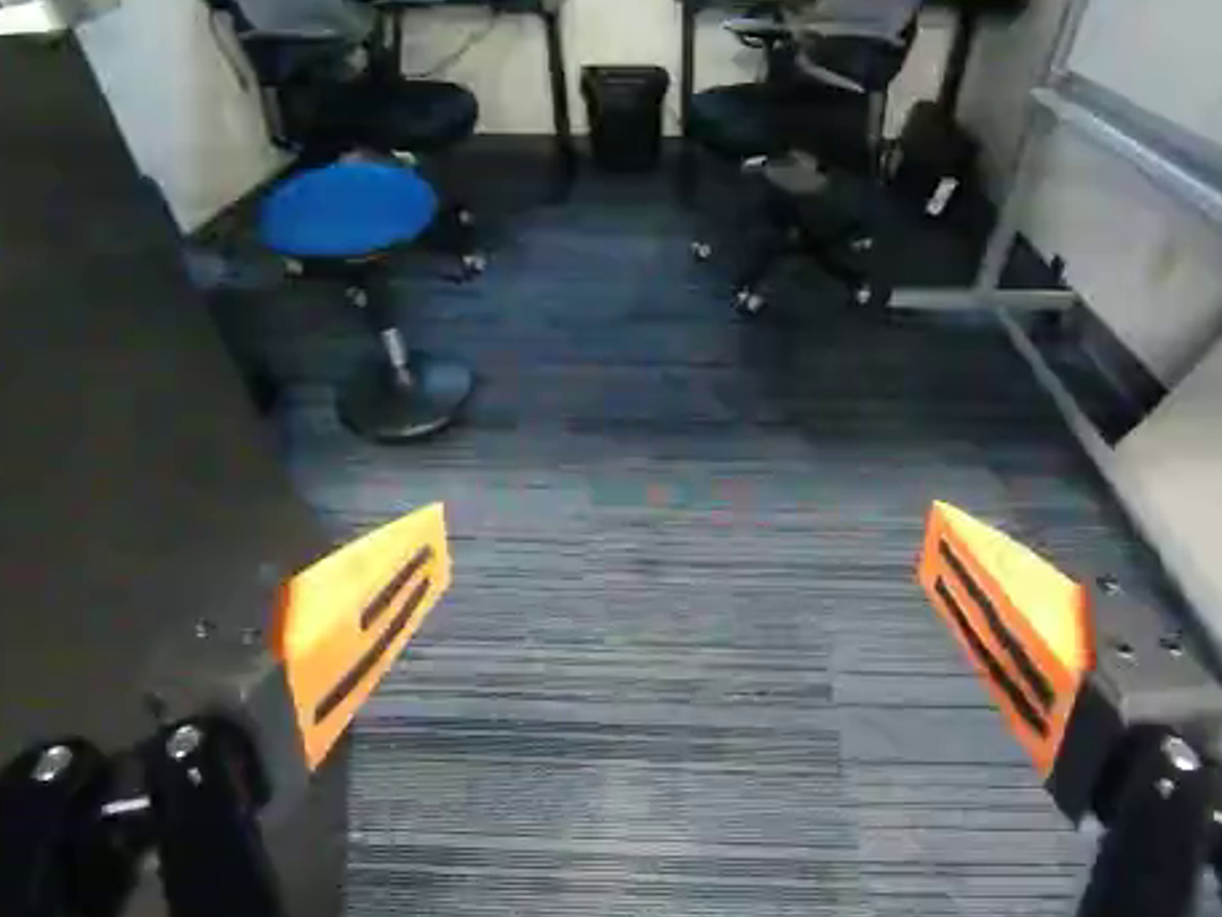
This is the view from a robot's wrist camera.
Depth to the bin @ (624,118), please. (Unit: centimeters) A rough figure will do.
Close to 271 cm.
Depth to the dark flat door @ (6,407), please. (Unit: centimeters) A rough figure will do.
Close to 44 cm.
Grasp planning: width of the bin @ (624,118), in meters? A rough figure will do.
Roughly 0.31 m.
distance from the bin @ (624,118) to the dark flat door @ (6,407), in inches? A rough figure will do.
approx 100 in
